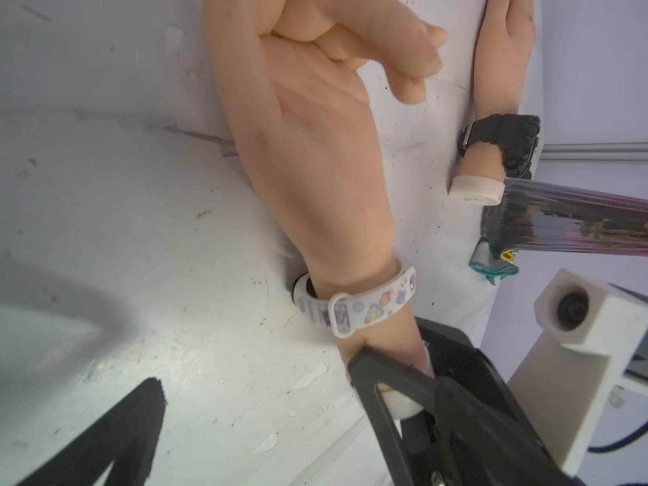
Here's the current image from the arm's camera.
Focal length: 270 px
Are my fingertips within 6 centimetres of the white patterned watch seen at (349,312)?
yep
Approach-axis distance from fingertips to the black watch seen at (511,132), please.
around 0.208 metres
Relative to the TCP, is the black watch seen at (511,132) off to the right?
yep
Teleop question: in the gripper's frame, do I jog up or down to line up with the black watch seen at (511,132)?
up
